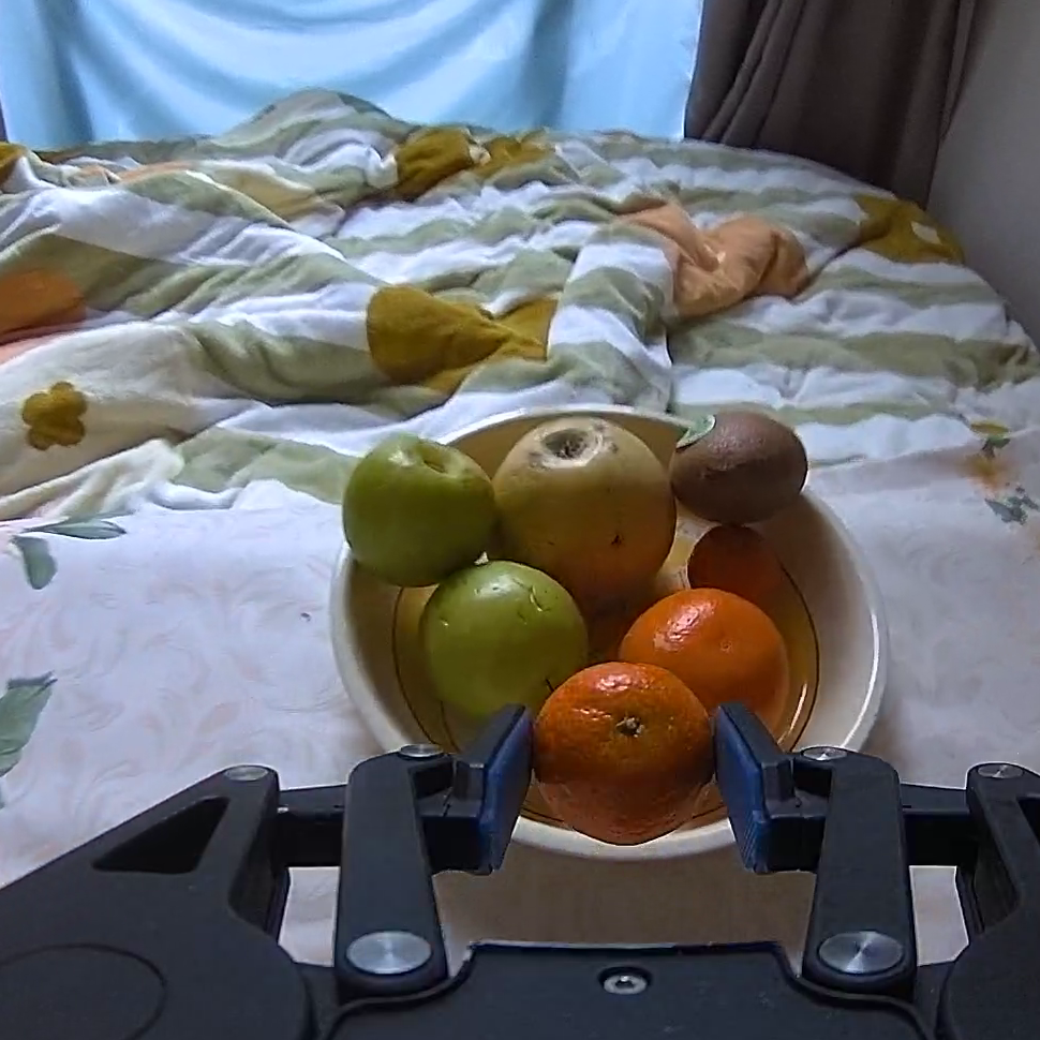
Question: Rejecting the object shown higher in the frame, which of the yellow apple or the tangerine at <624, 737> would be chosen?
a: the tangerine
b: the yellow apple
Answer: a

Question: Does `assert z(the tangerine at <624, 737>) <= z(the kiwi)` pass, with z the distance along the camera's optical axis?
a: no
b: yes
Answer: b

